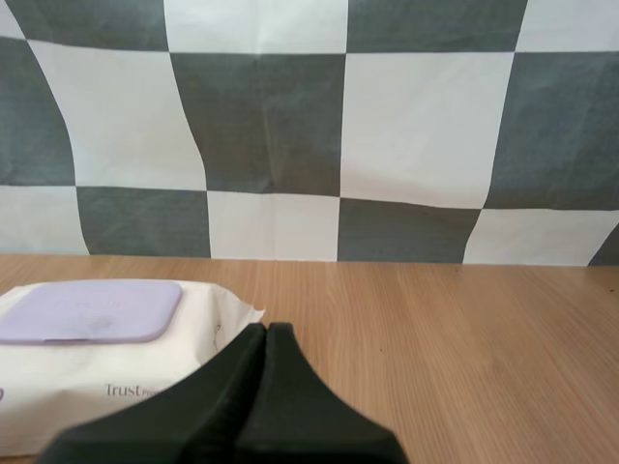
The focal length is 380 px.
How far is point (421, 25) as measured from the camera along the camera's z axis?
32.0 centimetres

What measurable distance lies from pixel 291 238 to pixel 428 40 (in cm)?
24.9

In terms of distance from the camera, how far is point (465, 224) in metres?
0.428

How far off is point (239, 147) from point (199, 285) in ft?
0.531

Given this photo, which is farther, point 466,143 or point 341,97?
point 466,143

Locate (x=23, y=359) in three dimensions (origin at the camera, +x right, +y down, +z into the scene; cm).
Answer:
(-17.0, 7.3, 21.9)

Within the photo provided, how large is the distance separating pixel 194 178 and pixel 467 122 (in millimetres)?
294

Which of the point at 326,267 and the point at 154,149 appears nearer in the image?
the point at 154,149

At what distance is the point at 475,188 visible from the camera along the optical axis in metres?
0.399

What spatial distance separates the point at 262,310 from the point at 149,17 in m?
0.282

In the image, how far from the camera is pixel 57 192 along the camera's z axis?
0.434m

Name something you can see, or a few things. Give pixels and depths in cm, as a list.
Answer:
- pack [107, 367]: 21.9 cm
- lid [92, 311]: 24.9 cm

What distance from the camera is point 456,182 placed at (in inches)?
15.61

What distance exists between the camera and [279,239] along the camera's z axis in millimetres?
451

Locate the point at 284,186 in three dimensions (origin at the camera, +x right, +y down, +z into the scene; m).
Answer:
(-0.030, -0.056, 0.419)

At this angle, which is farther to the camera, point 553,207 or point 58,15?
point 553,207

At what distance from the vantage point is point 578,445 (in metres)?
0.253

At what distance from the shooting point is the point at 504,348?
333mm
